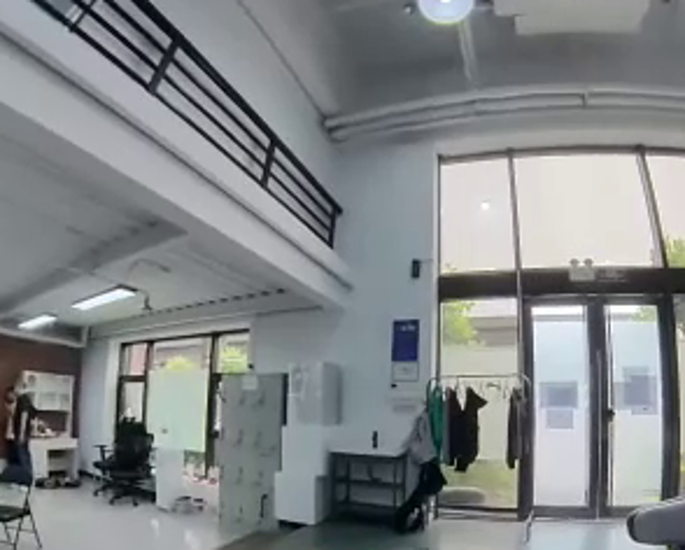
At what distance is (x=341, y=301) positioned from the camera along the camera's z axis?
13.256 feet

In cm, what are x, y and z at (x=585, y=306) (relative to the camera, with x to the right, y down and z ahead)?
(257.5, 21.1, 320.2)

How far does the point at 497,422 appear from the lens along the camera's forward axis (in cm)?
303.8

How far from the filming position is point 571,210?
11.961ft

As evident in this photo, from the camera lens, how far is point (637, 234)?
3.198 meters

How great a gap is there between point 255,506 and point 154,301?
3.087 meters

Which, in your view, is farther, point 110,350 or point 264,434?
point 110,350

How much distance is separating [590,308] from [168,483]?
18.624 feet

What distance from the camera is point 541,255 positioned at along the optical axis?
359.0 centimetres

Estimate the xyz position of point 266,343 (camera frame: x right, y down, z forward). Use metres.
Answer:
(-0.960, 0.827, 4.372)

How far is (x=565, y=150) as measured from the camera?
394.6cm

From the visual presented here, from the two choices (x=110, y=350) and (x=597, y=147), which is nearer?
(x=597, y=147)

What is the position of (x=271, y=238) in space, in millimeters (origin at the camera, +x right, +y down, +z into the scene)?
(-593, -309, 3058)

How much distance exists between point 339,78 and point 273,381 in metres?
3.962

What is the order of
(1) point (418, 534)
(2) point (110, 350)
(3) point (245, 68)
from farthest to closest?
(2) point (110, 350) > (3) point (245, 68) > (1) point (418, 534)

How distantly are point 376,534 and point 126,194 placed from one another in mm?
3258

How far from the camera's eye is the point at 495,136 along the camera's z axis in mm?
4107

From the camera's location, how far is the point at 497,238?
3.890 metres

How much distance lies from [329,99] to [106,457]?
6.128 m

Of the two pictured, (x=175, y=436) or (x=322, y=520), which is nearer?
(x=322, y=520)

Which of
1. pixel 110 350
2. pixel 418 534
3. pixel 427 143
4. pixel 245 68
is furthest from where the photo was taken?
pixel 110 350

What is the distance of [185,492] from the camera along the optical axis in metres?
4.014

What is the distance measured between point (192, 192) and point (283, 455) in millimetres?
2540
